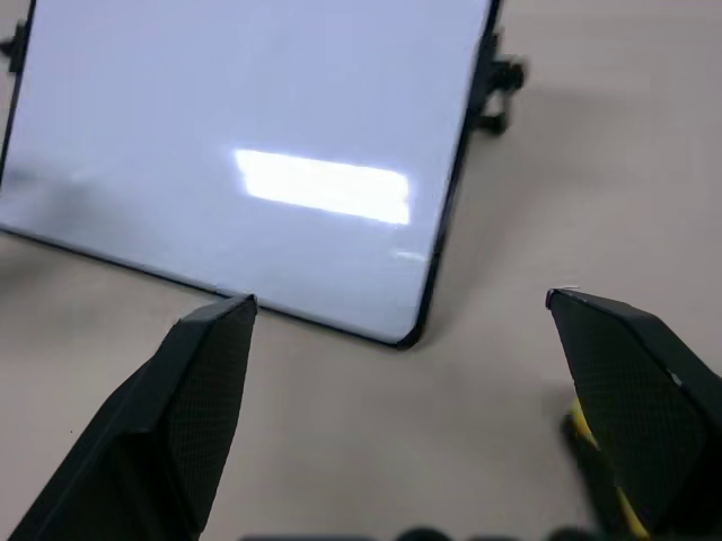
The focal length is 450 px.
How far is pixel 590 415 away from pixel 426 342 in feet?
0.363

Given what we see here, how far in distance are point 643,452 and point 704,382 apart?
0.049ft

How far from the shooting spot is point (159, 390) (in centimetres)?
6.2

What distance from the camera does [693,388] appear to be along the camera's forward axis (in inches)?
2.44

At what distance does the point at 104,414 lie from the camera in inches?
2.40

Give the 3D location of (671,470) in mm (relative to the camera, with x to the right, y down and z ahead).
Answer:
(46, 29, 64)

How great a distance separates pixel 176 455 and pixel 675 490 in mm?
71

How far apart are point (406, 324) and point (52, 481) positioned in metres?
0.148

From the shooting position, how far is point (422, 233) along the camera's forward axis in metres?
0.190

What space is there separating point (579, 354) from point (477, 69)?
14.1cm

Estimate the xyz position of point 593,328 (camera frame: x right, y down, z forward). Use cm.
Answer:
(4.6, 1.1, 8.5)

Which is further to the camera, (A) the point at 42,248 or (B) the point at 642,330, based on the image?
(A) the point at 42,248

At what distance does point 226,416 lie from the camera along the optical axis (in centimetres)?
8.1

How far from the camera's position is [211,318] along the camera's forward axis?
7.8cm

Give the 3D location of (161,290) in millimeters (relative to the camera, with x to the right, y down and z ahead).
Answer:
(-102, 11, 234)

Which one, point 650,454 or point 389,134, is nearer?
point 650,454

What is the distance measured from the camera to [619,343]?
0.248 feet

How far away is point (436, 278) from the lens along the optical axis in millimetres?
190

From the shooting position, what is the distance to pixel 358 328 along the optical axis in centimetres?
19.7

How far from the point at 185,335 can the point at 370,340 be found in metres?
0.130

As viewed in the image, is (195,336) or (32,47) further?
(32,47)
